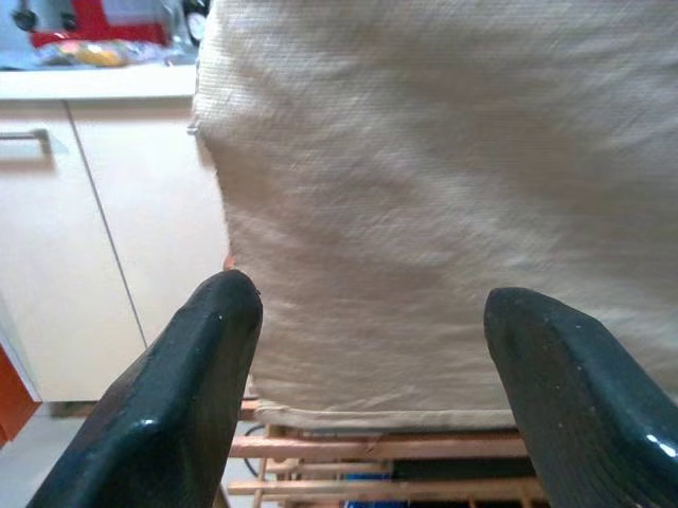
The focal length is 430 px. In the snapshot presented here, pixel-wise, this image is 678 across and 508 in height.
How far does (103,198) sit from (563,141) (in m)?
0.840

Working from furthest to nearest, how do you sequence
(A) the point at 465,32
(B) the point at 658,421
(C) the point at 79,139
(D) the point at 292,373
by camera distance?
(C) the point at 79,139 → (D) the point at 292,373 → (A) the point at 465,32 → (B) the point at 658,421

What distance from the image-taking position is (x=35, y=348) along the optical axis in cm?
109.4

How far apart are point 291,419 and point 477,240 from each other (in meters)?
0.178

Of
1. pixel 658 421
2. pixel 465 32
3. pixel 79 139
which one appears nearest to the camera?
pixel 658 421

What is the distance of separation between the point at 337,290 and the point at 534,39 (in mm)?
134

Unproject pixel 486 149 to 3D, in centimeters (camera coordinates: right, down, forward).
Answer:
(5.6, -4.2, 16.5)

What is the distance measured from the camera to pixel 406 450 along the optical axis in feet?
0.927

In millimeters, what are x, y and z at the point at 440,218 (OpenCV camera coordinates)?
(41, -17, 182)

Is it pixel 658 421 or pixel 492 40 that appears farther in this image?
pixel 492 40

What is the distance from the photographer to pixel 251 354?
0.095 meters

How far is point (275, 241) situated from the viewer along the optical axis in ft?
0.695

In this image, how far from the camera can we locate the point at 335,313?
22.6 cm

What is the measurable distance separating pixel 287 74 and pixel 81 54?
72.4 cm

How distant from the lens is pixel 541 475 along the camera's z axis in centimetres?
7.7

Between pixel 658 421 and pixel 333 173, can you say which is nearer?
pixel 658 421

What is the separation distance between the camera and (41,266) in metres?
0.919

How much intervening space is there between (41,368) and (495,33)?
53.25 inches

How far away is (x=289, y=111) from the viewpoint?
0.567 feet

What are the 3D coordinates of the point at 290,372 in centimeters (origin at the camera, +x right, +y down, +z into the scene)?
(-3.1, 6.9, 26.4)

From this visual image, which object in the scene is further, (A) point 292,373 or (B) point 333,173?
(A) point 292,373

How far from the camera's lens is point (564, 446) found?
0.069 m

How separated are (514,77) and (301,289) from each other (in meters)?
0.135
